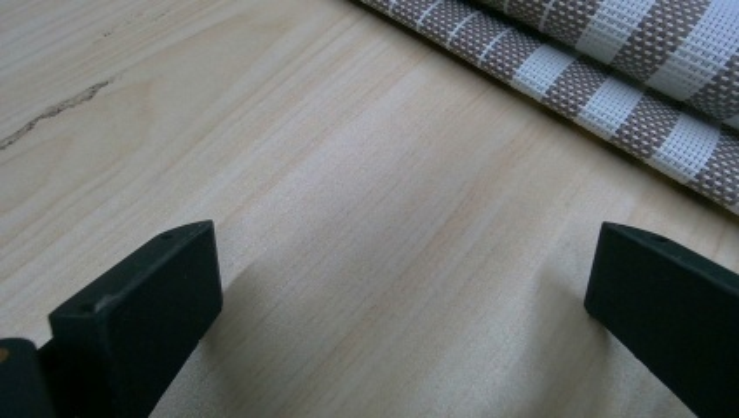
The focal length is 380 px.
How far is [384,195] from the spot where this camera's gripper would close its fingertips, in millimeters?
13

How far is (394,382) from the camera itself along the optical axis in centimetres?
9.1

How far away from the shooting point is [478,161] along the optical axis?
0.118m

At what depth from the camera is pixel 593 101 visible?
0.113m

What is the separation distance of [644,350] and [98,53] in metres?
0.185

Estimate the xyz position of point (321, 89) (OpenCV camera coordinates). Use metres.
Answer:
(-0.017, -0.041, 0.130)

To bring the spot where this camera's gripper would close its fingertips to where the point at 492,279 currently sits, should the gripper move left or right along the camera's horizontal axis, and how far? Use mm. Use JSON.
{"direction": "right", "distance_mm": 23}

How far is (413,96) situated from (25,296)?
0.412 feet

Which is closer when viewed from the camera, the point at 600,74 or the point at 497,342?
the point at 497,342

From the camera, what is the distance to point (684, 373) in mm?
65

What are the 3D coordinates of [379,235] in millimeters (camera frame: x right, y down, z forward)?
(3, 8, 107)

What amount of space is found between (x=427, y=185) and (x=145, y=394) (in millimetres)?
84

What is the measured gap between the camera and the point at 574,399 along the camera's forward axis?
0.293 ft

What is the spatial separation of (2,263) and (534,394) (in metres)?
0.143

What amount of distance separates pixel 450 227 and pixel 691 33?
0.081 m

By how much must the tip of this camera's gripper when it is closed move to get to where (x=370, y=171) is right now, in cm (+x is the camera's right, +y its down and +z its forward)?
(-0.9, -1.9, 0.3)

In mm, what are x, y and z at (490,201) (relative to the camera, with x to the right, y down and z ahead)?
(36, -2, 112)

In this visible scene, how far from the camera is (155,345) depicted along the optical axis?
0.062 meters

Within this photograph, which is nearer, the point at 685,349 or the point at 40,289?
the point at 685,349

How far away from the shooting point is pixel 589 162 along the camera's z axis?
0.386 ft

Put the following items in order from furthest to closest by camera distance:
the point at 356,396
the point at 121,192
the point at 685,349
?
the point at 121,192
the point at 356,396
the point at 685,349

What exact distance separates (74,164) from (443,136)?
0.116 meters

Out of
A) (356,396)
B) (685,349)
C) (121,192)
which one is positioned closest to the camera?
(685,349)

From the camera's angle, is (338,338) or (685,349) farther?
(338,338)

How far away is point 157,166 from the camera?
4.57 inches

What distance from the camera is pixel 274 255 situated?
0.343 feet

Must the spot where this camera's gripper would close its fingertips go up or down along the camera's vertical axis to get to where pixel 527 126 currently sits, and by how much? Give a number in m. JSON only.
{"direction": "up", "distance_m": 0.035}
